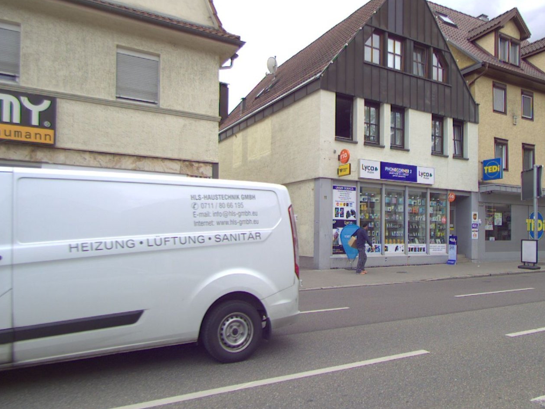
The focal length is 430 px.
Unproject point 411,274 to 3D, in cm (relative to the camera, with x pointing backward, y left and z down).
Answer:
(-1354, -452, 218)

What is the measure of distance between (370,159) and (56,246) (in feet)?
45.4

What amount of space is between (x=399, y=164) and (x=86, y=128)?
11.3 m

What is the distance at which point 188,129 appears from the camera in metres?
13.3

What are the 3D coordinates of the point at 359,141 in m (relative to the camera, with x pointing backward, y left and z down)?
(-16.26, -3.37, -2.32)

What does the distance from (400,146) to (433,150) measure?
1.97 metres

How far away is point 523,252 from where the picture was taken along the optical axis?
54.0ft

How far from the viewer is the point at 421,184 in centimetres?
1794

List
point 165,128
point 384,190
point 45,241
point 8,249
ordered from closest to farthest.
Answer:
point 8,249, point 45,241, point 165,128, point 384,190

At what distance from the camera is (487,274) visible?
548 inches

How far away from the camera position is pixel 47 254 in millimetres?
3843

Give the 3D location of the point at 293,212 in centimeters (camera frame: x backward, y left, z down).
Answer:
(-511, -27, 9)

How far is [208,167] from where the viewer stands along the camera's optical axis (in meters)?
13.5

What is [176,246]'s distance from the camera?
432 cm

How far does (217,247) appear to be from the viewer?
4.54 meters

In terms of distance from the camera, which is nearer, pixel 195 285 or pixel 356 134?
pixel 195 285

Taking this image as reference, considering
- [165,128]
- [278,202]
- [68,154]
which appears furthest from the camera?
[165,128]

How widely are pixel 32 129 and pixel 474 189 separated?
1735cm

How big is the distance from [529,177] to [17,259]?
61.9 feet

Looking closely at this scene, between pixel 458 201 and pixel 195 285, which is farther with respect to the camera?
pixel 458 201

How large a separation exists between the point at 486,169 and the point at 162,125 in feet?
47.6

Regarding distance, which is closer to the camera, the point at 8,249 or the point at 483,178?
the point at 8,249

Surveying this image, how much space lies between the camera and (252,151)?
20517 millimetres
